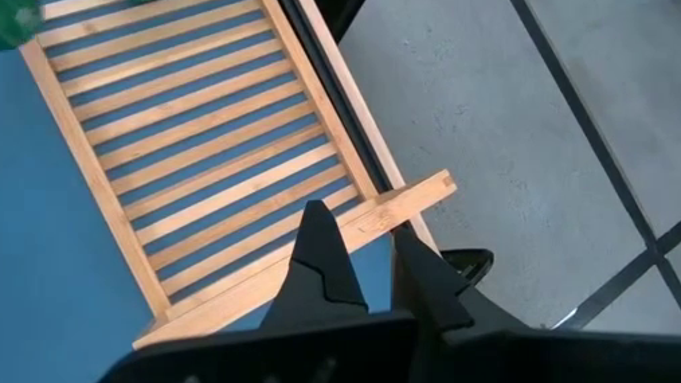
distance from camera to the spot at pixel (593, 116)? about 170.7 cm
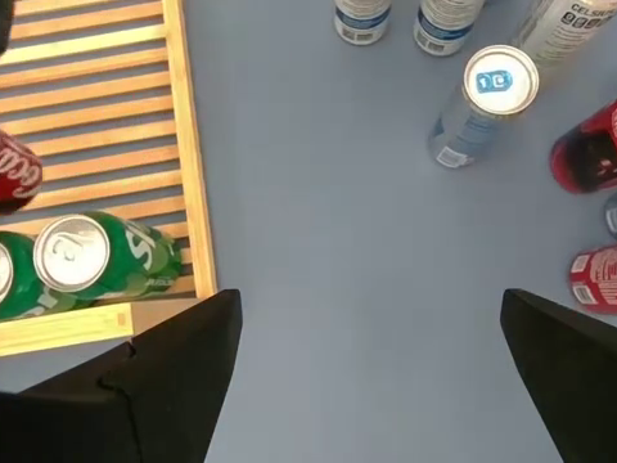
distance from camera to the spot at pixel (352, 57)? about 43.3 cm
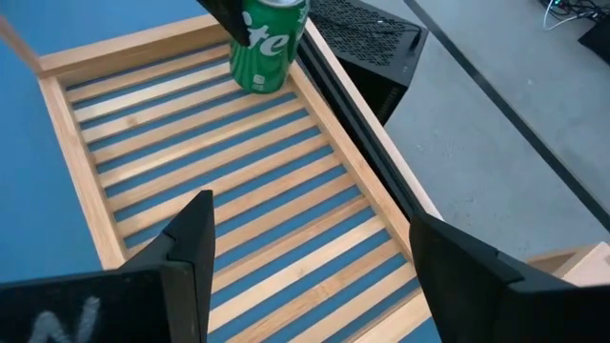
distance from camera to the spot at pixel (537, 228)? about 127.0 cm
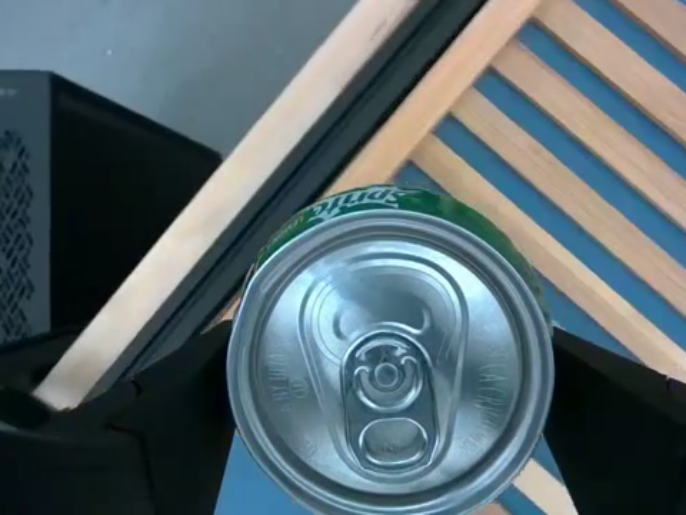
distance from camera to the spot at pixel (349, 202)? about 8.1 cm
